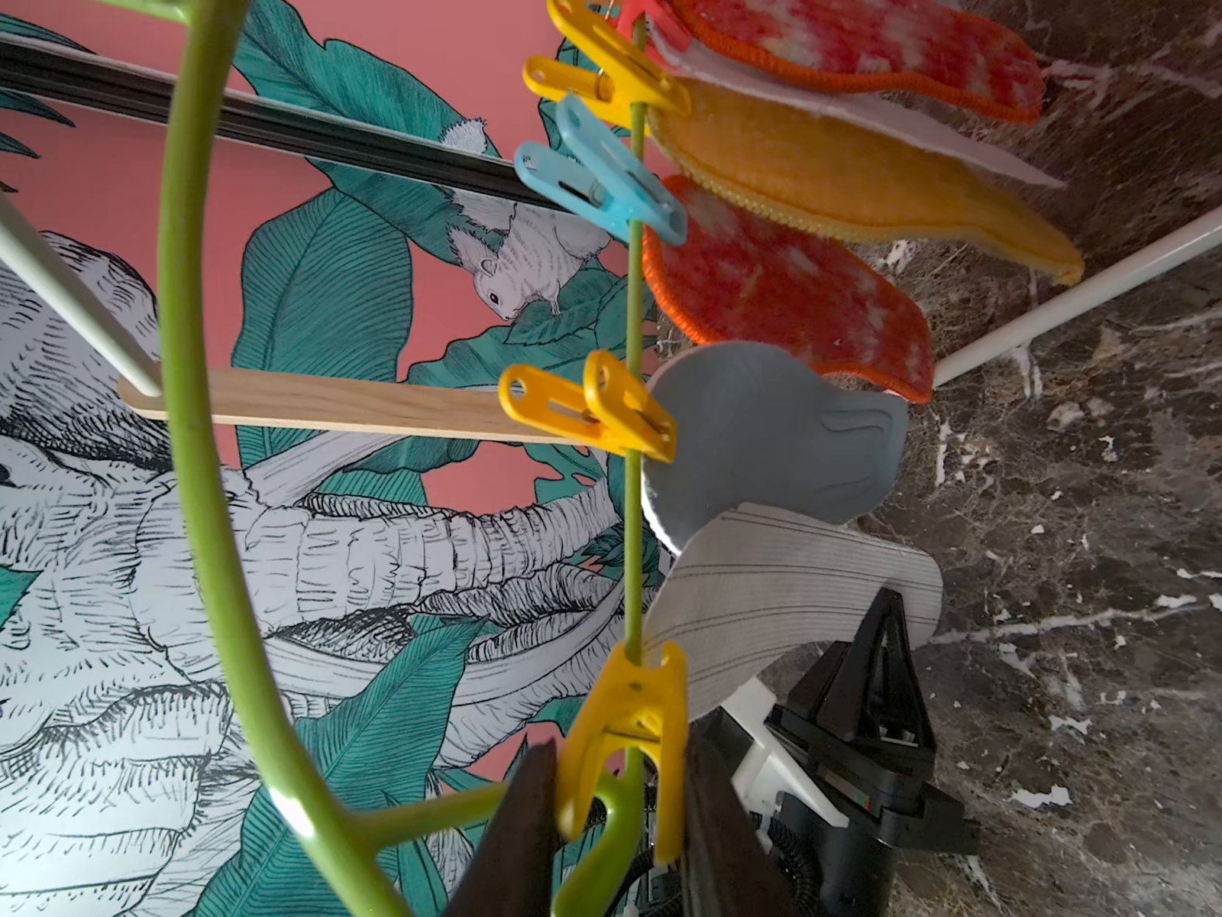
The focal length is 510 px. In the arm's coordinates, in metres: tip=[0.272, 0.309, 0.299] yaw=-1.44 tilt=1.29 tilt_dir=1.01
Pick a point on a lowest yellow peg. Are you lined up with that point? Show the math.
Lowest yellow peg: at (632, 730)
Going straight down, the gripper lands at: (615, 764)
Gap right in the image ≈ -0.009 m, after correcting for the viewing angle (in raw pixels, the point is right of the landing spot)
Gap up in the image ≈ 0.002 m
Image right, in the arm's axes = (cos(yaw), sin(yaw)) = (cos(-1.44), sin(-1.44)) = (0.130, -0.991)
Image up, in the arm's axes = (-sin(yaw), cos(yaw)) = (0.991, 0.130)
Move = gap right × image right + gap up × image up = -0.009 × (0.130, -0.991) + 0.002 × (0.991, 0.130) = (0.001, 0.009) m
Target = tip + move = (0.272, 0.309) + (0.001, 0.009) = (0.273, 0.318) m
Length of the move = √(0.001² + 0.009²) = 0.009 m
Lined up (within 0.02 m)? 0.009 < 0.02, so yes
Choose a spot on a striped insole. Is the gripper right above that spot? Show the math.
Striped insole: at (775, 587)
Going straight down, the gripper lands at: (615, 764)
Gap right in the image ≈ -0.081 m, after correcting for the viewing angle (in raw pixels, the point is right of the landing spot)
Gap up in the image ≈ 0.029 m
Image right, in the arm's axes = (cos(yaw), sin(yaw)) = (cos(-1.44), sin(-1.44)) = (0.130, -0.991)
Image up, in the arm's axes = (-sin(yaw), cos(yaw)) = (0.991, 0.130)
Move = gap right × image right + gap up × image up = -0.081 × (0.130, -0.991) + 0.029 × (0.991, 0.130) = (0.018, 0.084) m
Target = tip + move = (0.272, 0.309) + (0.018, 0.084) = (0.290, 0.393) m
Length of the move = √(0.018² + 0.084²) = 0.086 m
Lined up (within 0.02 m)? 0.086 ≥ 0.02, so no
